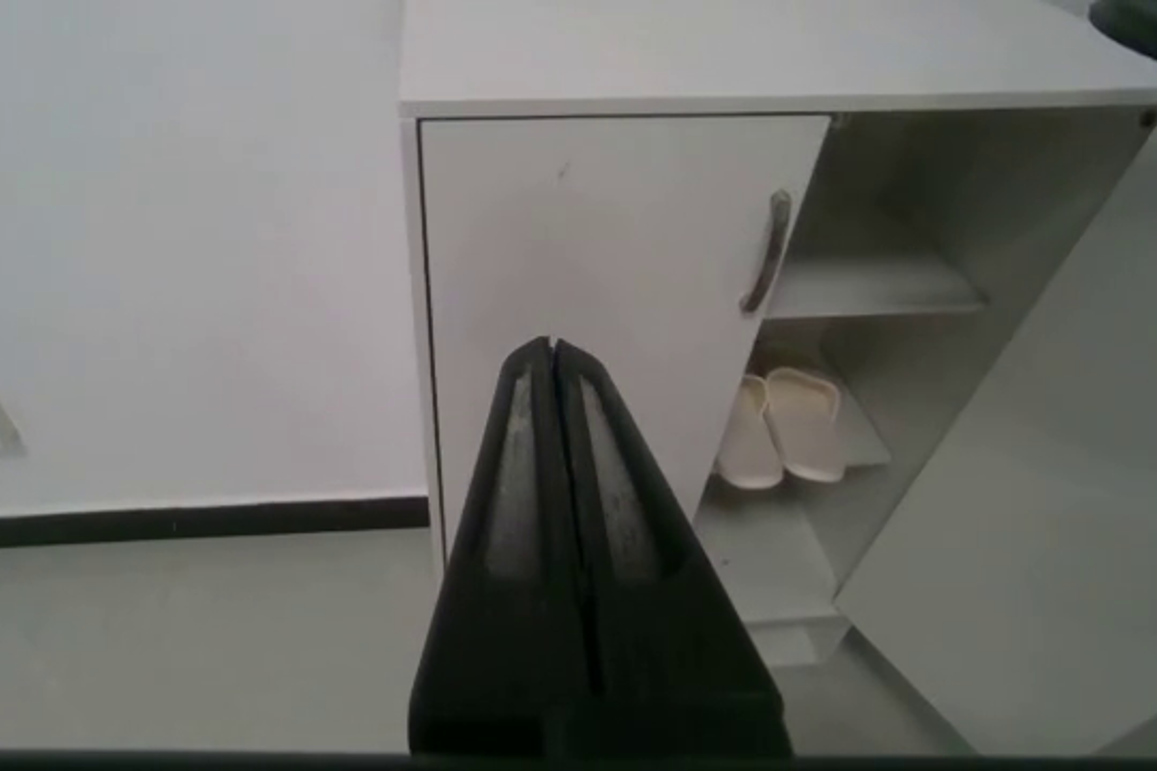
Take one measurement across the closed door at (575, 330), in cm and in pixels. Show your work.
Physical span ≈ 22.8 cm
Endpoints: (432, 333), (757, 328)
Apparent span = √((757 − 432)² + (333 − 328)²) = 325 px
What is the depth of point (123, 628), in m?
0.93
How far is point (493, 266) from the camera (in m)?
0.43
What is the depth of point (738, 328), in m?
0.49
